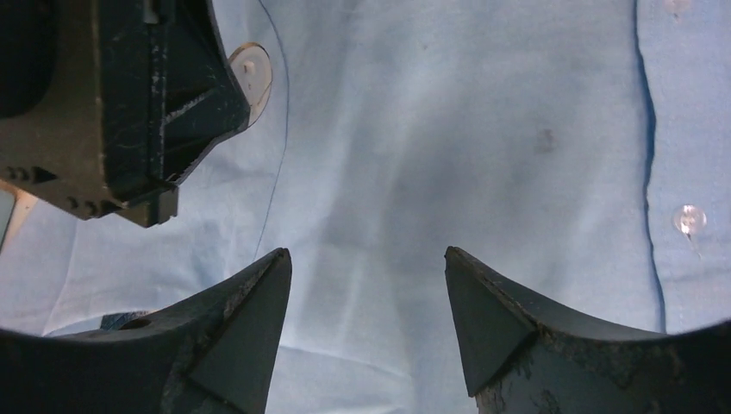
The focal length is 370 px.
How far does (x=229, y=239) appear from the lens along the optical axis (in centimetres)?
21.0

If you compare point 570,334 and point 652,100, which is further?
point 652,100

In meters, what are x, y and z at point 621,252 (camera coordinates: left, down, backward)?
(-0.111, 0.018, -0.162)

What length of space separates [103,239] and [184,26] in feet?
0.516

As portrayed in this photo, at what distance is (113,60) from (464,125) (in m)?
0.157

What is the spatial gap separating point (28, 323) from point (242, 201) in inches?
5.07

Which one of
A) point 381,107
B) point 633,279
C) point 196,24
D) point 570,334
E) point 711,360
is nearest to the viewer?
point 711,360

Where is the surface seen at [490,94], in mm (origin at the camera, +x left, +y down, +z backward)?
(-62, -60, -190)

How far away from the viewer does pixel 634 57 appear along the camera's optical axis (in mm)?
173

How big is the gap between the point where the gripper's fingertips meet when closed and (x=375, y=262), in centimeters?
4.2

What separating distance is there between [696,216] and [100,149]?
0.692 ft

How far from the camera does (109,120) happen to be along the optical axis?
72 mm

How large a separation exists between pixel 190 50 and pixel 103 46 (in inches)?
2.38

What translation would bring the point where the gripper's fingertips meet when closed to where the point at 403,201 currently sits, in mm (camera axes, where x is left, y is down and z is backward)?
(-19, -23, -44)

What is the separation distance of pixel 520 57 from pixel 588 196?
77 millimetres

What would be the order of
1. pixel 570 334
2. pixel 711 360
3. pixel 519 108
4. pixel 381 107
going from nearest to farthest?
pixel 711 360 < pixel 570 334 < pixel 519 108 < pixel 381 107

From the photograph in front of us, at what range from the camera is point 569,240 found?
0.169 m

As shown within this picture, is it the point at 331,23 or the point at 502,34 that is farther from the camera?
the point at 331,23

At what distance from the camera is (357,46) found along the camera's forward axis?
0.706ft

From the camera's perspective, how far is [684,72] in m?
0.167

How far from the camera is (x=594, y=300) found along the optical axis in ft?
0.530

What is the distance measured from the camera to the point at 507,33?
0.192 meters

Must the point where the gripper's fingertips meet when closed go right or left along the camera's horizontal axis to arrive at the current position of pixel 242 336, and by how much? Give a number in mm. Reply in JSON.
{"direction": "left", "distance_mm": 32}

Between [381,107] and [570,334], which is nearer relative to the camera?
[570,334]

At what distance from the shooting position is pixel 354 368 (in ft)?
0.605

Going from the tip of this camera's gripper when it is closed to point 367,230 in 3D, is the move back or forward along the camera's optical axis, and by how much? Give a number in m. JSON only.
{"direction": "forward", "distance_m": 0.046}

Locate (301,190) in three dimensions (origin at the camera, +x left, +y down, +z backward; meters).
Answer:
(0.038, -0.012, -0.209)
